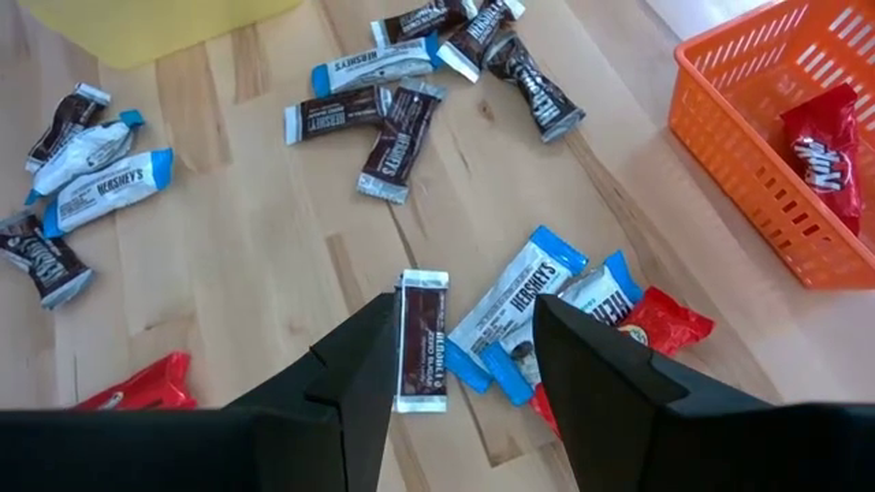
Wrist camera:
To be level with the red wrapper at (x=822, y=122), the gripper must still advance 152 millimeters.
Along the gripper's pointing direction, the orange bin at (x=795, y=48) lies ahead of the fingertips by 198 millimeters.
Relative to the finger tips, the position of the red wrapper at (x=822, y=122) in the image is higher.
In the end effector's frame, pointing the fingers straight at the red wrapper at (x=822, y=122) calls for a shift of 201 millimeters to the right and 34 millimeters up.
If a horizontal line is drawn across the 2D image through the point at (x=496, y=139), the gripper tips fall below it.
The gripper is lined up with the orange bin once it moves 210 millimeters to the right and 74 millimeters up.
